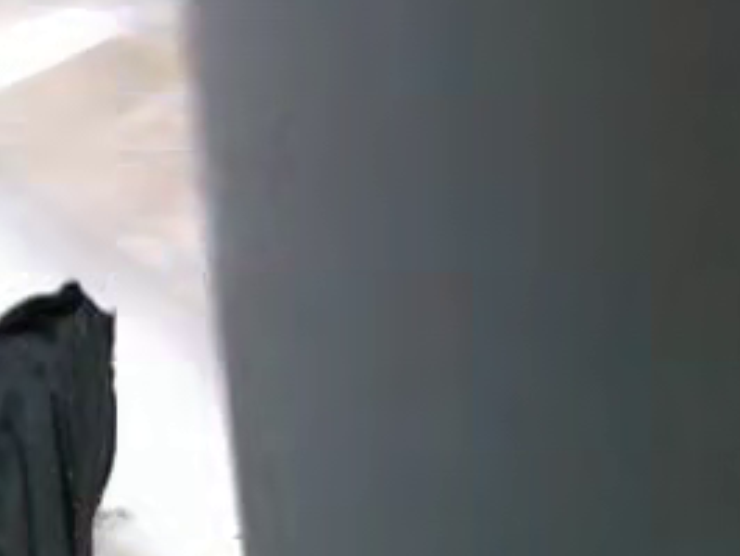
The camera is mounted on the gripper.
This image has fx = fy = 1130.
- I'd like the distance from the camera to the spot at pixel column 730, row 134. [cm]
= 4.5
- Camera distance of the spot at pixel column 641, row 101 in cm?
= 4.4
- I'd like the distance from the camera to the spot at pixel column 491, row 31. [cm]
= 4.3
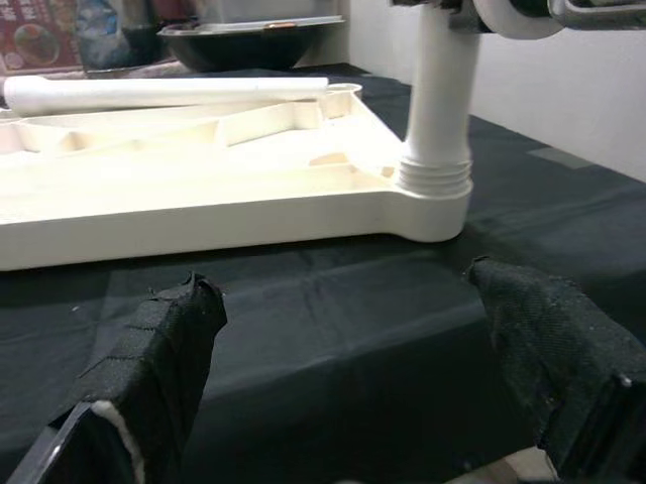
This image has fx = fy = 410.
- I'd like the distance from the camera to the spot at pixel column 284, row 318. [cm]
= 21.2
- Camera distance of the spot at pixel column 297, row 384 in cm?
= 18.5
- I'd like the distance from the camera to the spot at pixel column 574, row 432. [cm]
= 6.7
